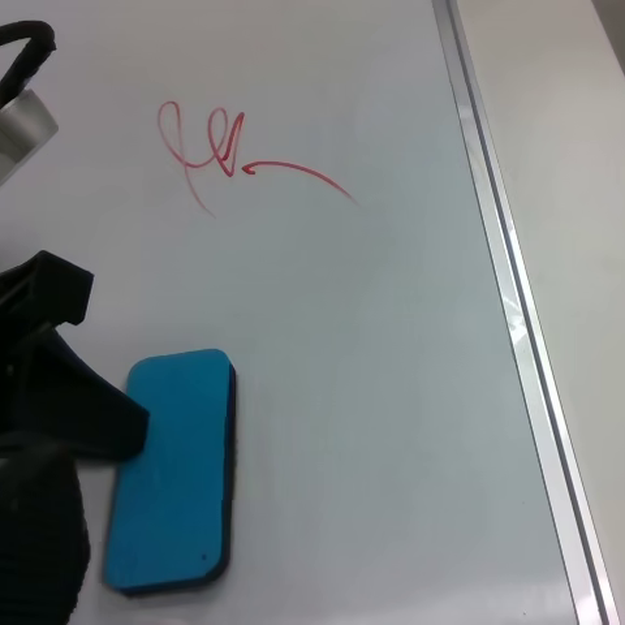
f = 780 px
(1) Pushing the eraser from its left side in the image, would it travel toward the edge or the middle of the photo?
Solution: the middle
(2) If I draw an arrow from the eraser to the gripper, does it point left or right?
Solution: right
(3) Should a hand pushing the notes toward the gripper rest on its right side, camera's view?
Solution: no
(4) To extend this photo's scene beyond the gripper, continuing away from the notes, should I add canvas on the right or left edge?
Solution: right
